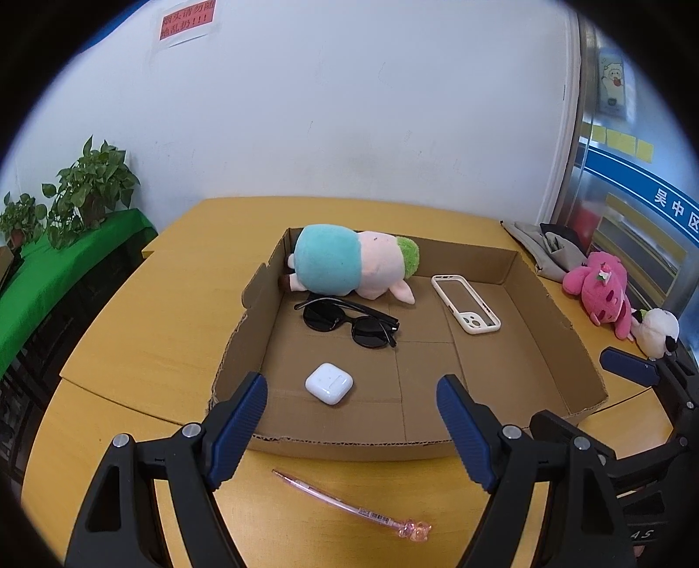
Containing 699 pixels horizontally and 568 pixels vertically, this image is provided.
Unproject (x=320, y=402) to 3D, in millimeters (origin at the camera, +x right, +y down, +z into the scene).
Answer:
(-34, 110, 279)

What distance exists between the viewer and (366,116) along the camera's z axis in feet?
2.22

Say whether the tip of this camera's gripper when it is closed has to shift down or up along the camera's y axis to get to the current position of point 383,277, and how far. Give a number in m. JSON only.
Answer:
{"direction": "up", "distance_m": 0.070}

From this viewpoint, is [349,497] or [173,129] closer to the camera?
[349,497]

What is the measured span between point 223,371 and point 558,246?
83.9cm

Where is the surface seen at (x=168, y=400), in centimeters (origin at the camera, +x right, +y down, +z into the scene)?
(-22.1, 11.9, 25.5)

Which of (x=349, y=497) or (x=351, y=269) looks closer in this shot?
(x=349, y=497)

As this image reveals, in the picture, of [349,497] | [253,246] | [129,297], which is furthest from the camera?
[253,246]

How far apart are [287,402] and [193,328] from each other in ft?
0.64

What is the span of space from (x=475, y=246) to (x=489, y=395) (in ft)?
0.89

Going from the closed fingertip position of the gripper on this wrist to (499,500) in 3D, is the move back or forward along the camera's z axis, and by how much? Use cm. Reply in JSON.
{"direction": "back", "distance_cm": 8.3}

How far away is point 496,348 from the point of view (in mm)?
360

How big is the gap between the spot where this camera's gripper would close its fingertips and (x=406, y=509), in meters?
0.18

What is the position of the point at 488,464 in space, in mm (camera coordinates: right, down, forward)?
(42, 50, 64)

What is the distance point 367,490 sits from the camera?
21.2 cm

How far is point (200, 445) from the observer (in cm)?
6.8

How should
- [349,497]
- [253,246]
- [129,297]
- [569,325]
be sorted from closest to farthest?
[349,497] < [569,325] < [129,297] < [253,246]

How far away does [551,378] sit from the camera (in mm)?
315

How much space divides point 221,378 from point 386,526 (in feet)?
0.67

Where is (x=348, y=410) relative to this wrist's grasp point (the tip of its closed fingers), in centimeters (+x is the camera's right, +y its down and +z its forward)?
(-0.3, 8.2, 14.5)

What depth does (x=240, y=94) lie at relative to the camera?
601 mm

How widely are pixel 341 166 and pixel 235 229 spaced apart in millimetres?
396

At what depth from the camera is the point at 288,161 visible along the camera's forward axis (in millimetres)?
763

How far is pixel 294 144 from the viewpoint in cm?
72.9

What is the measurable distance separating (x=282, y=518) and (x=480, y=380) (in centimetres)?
28.4

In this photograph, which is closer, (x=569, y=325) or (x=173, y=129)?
(x=569, y=325)

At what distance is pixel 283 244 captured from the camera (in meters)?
0.41
